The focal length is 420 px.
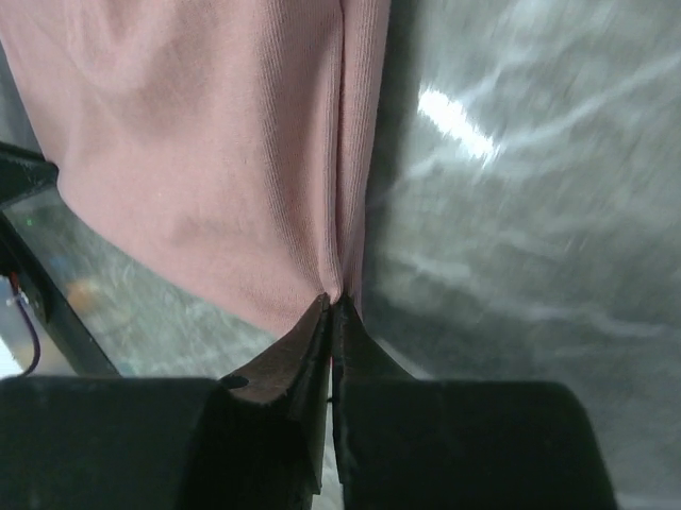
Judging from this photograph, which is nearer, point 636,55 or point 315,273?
point 636,55

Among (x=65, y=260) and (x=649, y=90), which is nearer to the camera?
(x=649, y=90)

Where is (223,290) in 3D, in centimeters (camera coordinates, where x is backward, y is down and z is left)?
(-18.4, 1.7, 5.5)

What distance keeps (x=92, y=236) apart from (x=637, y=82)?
325mm

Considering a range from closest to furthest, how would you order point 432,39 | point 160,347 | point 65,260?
point 432,39 → point 160,347 → point 65,260

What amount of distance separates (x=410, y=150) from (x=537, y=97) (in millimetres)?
34

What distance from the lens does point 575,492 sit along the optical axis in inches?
1.12

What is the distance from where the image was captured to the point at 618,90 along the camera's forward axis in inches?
3.18

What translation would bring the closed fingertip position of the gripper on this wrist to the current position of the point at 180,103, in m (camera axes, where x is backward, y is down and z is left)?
(-0.005, -0.074, 0.057)

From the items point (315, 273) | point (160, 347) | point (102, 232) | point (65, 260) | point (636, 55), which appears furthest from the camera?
point (65, 260)

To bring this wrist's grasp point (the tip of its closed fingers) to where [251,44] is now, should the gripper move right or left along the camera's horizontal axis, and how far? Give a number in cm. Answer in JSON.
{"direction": "left", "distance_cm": 2.1}

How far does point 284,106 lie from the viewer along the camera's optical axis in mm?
119

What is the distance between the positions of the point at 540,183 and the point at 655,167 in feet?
0.072

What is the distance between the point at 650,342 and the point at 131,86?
0.616ft

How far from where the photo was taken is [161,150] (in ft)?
0.583

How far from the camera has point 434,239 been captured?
0.391ft

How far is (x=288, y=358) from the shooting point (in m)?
0.088

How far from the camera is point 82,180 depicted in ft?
0.795

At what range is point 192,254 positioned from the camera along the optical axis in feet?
0.625

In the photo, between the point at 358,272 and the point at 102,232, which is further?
the point at 102,232

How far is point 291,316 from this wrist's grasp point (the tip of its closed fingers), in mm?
22

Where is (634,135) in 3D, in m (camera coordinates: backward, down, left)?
(-0.082, -0.023, -0.057)

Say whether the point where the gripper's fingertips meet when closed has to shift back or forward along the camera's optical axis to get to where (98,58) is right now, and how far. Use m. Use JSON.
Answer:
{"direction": "forward", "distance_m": 0.025}

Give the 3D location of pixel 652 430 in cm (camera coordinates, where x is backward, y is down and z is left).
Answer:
(-10.2, 4.4, -7.5)

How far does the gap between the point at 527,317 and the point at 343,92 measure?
0.078m

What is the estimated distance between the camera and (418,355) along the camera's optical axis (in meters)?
0.141
